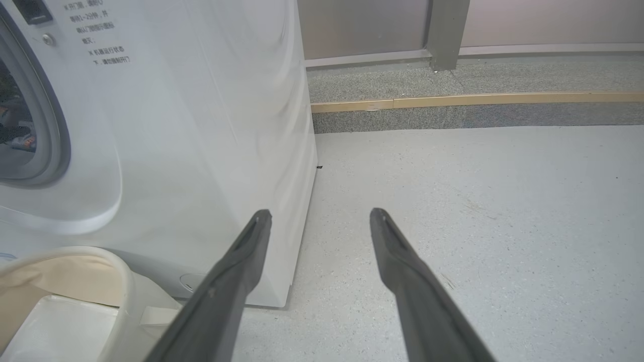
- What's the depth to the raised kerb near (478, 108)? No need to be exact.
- The camera is 794 millimetres from the raised kerb near (478, 108).
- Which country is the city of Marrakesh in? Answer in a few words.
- Morocco
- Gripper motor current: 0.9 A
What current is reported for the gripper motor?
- 0.9 A
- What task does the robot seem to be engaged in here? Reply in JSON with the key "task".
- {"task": "doing laundry"}
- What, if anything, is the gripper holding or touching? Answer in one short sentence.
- The gripper is open and isn't holding anything.
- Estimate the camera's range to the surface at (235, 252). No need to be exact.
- 82 millimetres, roughly.
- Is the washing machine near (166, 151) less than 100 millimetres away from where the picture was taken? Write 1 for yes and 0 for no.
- 0
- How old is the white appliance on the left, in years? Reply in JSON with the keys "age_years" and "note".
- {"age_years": null, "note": "can't tell from the photo"}
